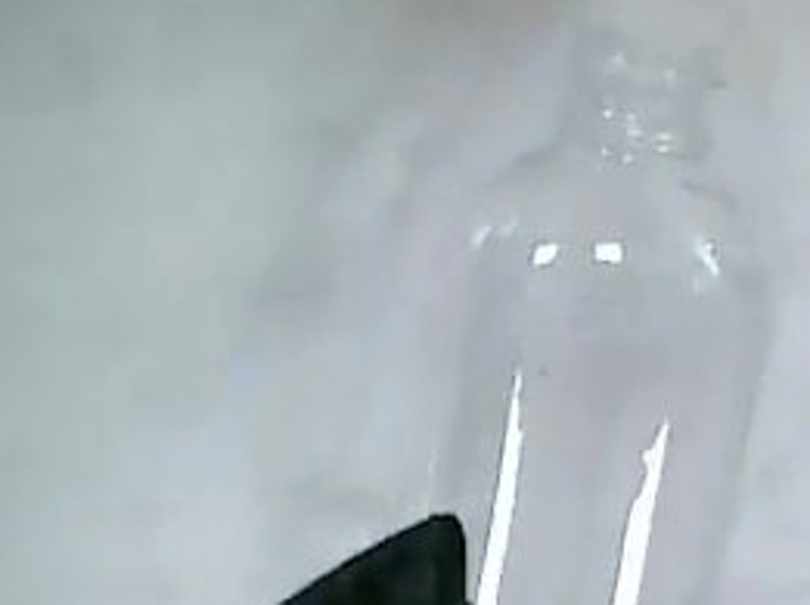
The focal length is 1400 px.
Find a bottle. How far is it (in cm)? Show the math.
Pixel: (597, 426)
Edge pixels: (434, 484), (731, 507)
Span in the image = √((731 - 434)² + (507 - 484)²) = 298 px
Physical span ≈ 4.5 cm
Distance from the camera = focal length × physical span / span in the image = 1400 × 4.5 / 298 = 21.1 cm
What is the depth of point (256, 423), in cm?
19.9
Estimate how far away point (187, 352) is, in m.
0.194
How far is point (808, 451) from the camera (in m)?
0.214
